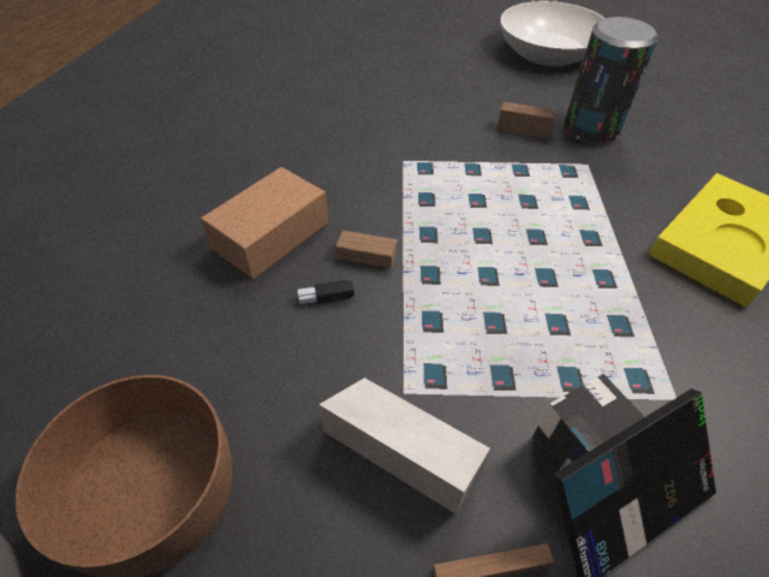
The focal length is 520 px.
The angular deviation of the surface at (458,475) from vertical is 52 degrees.
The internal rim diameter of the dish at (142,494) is 4.5 inches.
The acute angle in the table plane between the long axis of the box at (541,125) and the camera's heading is 74 degrees.
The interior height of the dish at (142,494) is 1.8 inches.
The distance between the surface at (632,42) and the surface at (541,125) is 4.9 inches.
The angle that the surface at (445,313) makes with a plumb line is 90 degrees.
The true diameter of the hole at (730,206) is 1.0 inches.
